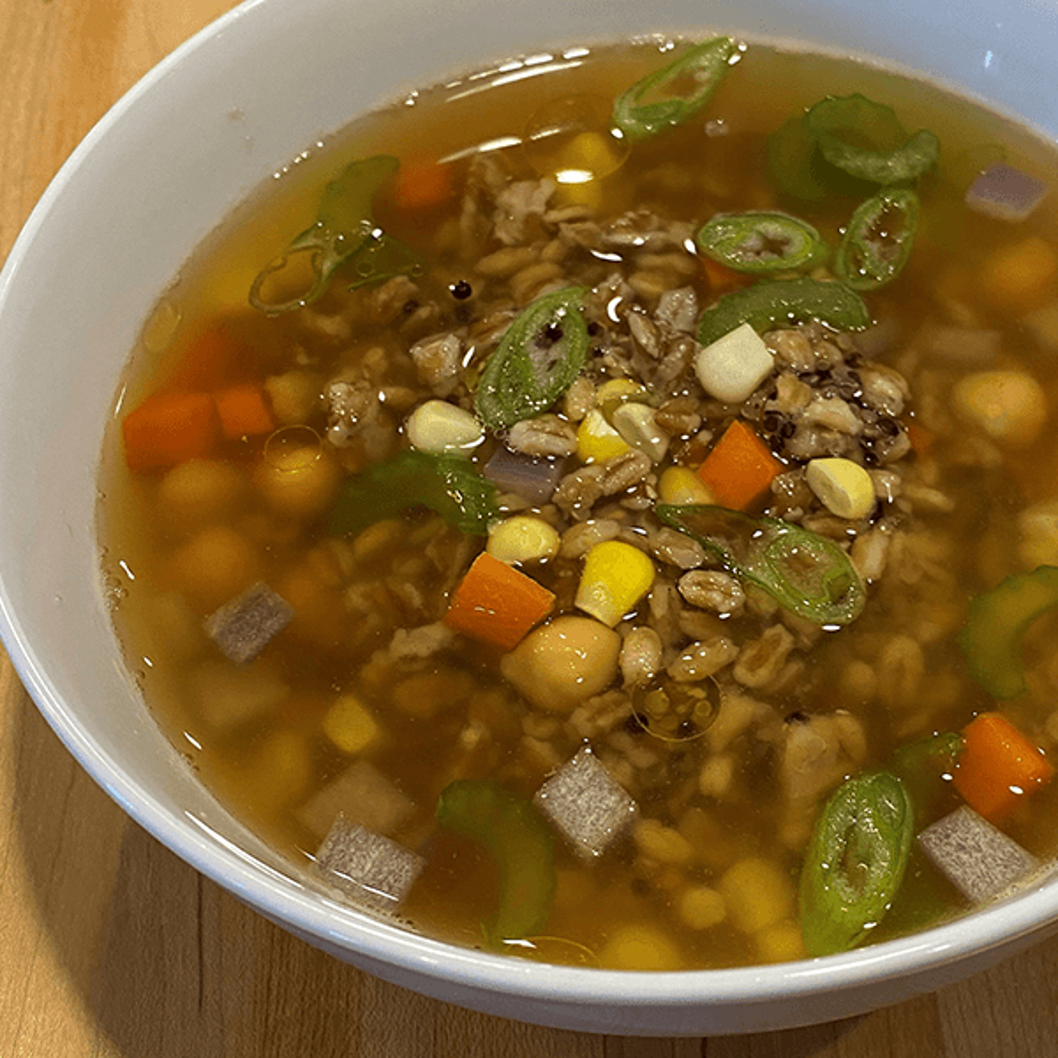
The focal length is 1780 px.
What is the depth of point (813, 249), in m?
0.20
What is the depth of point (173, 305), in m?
0.20
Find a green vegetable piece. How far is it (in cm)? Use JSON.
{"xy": [776, 559], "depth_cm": 18.6}
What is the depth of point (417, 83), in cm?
21.8
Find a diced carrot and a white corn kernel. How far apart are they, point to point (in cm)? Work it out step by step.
Diced carrot: pixel (498, 603), depth ≈ 18.5 cm
White corn kernel: pixel (734, 365), depth ≈ 19.3 cm
Difference across the image ≈ 3.6 cm
Depth difference = 19.3 - 18.5 = 0.8 cm
Distance = √(difference across the image² + depth difference²) = √(3.6² + 0.8²) = 3.7 cm
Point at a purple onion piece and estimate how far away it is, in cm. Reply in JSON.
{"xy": [524, 475], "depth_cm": 19.2}
